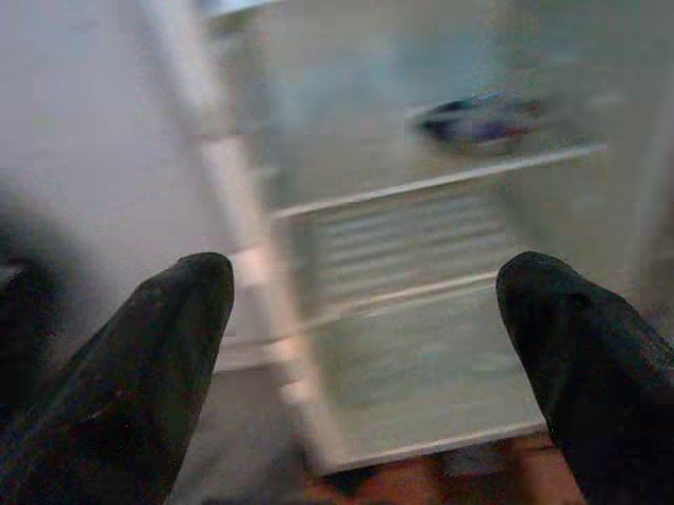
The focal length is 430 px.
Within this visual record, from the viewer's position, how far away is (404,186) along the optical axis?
0.451 metres

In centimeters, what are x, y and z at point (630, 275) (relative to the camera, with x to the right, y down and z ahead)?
(33.5, 2.3, 49.2)

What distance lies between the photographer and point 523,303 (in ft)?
0.295

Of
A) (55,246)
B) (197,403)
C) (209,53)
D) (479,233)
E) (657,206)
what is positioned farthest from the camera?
(55,246)

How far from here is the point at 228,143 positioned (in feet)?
1.068

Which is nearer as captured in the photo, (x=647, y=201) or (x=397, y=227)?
(x=647, y=201)

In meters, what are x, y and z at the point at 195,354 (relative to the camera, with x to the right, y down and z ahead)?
(-0.027, 0.018, 0.079)

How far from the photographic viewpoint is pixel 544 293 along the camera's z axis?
0.270ft

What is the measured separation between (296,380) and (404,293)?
6.76 inches

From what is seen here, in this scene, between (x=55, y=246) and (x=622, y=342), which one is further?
(x=55, y=246)

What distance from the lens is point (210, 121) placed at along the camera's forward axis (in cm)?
31.4

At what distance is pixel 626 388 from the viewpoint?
0.061m

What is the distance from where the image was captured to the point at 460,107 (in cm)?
53.9

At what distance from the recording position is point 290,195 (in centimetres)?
45.6

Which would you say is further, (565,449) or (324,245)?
(324,245)

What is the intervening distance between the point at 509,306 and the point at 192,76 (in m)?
0.279

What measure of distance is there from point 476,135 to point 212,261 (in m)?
0.446

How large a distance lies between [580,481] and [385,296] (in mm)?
475

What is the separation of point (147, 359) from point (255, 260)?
0.336 meters

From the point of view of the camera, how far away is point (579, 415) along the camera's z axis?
0.072 m

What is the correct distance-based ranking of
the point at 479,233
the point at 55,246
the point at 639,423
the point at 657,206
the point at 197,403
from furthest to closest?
the point at 55,246
the point at 479,233
the point at 657,206
the point at 197,403
the point at 639,423

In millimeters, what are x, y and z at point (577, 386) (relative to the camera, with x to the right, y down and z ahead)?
(40, 22, 72)
